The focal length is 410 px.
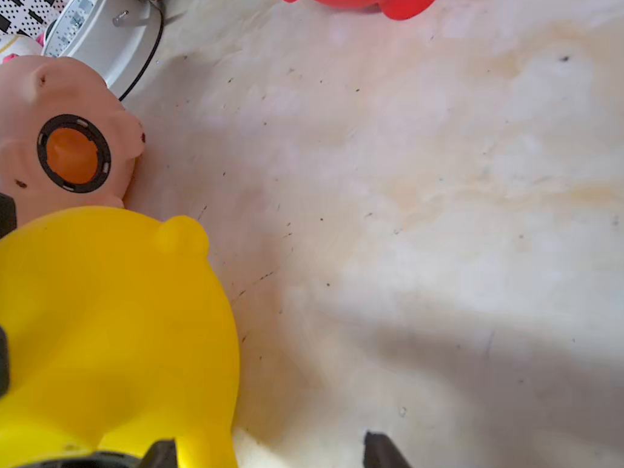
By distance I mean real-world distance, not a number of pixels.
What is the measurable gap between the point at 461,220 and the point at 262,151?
11.2cm

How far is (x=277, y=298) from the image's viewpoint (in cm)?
17.7

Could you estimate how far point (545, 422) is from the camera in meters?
0.12

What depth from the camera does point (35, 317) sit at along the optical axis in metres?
0.10

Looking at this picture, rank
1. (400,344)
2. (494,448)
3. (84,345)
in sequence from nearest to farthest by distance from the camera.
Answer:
1. (84,345)
2. (494,448)
3. (400,344)

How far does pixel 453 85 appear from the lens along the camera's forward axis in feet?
0.57

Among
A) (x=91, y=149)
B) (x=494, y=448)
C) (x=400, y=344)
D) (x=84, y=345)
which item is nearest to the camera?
(x=84, y=345)

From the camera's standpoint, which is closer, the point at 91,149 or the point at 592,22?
the point at 592,22

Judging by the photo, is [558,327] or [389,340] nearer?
[558,327]

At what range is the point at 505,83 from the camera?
0.16 meters

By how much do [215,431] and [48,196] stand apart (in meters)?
0.17

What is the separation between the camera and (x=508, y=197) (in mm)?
144

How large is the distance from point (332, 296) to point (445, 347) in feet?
0.15

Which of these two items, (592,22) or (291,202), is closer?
(592,22)

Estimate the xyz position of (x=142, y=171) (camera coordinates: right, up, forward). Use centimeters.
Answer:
(-12.5, 4.3, 28.6)

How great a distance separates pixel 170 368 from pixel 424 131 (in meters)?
0.13

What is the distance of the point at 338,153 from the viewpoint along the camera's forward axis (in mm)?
191

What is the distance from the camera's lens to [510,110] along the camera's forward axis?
15.6 centimetres

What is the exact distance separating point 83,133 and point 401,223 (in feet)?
0.65

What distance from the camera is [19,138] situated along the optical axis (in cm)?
20.6

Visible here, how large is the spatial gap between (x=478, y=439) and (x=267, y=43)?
228 mm

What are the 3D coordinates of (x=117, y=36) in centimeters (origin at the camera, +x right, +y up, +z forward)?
(-16.6, 15.7, 33.2)

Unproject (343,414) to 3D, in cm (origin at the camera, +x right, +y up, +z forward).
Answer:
(1.0, -5.8, 14.3)
